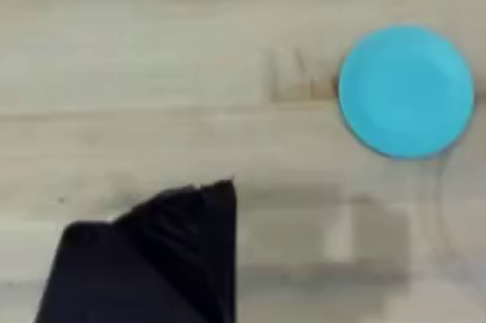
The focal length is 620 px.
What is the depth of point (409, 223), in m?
0.52
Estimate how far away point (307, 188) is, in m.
0.53
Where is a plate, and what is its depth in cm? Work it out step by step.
Pixel: (406, 79)
Opposite edges: (337, 92), (473, 92)
Span in pixels = 473 - 337 = 136 px
True span ≈ 11.6 cm
Depth = focal length · true span / span in pixels = 620 · 11.6 / 136 = 52.9 cm
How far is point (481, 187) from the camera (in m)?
0.53
